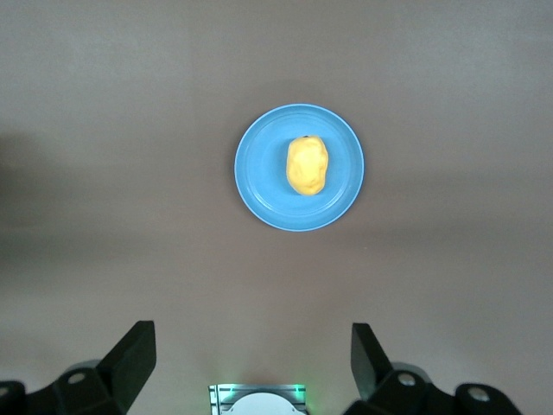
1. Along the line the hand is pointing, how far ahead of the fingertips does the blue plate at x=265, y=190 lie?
Approximately 37.7 cm.
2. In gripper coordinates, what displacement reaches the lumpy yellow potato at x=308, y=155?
Right 5.5 cm, then up 9.9 cm, then forward 32.0 cm.
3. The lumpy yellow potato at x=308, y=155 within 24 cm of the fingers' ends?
no
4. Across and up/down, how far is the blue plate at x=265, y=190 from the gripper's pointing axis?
Left 0.6 cm, then up 4.5 cm.
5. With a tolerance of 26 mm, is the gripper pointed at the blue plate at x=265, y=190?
no
